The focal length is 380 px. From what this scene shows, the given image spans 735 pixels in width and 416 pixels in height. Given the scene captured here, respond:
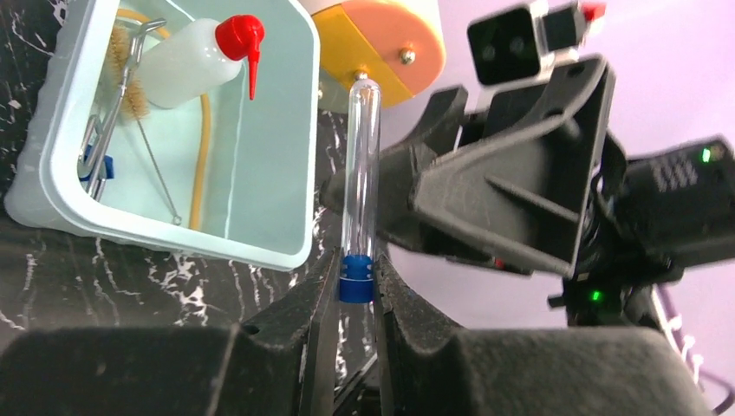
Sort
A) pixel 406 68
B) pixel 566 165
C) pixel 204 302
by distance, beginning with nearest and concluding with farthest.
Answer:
pixel 566 165, pixel 204 302, pixel 406 68

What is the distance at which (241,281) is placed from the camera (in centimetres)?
46.3

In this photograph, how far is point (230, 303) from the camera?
1.456 ft

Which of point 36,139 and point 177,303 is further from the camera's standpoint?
point 177,303

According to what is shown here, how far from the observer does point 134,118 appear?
14.46 inches

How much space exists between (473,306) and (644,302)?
587mm

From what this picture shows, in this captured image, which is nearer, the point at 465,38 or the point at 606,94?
the point at 606,94

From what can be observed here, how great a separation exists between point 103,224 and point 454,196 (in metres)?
0.187

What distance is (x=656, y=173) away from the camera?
205 mm

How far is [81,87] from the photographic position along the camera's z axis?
202mm

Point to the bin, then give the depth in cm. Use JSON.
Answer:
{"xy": [173, 239], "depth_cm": 23.6}

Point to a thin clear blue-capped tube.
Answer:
(358, 173)

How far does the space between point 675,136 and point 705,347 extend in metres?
0.349

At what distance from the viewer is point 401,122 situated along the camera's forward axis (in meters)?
0.798

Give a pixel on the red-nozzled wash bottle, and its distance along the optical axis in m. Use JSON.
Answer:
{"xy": [186, 61], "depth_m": 0.344}

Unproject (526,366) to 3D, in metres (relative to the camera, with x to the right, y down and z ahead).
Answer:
(0.014, 0.013, 0.031)

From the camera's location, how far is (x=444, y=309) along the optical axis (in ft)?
2.785

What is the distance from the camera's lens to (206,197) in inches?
16.69

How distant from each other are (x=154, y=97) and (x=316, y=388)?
410mm

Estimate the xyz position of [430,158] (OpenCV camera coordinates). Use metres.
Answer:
(0.036, -0.028, 0.194)
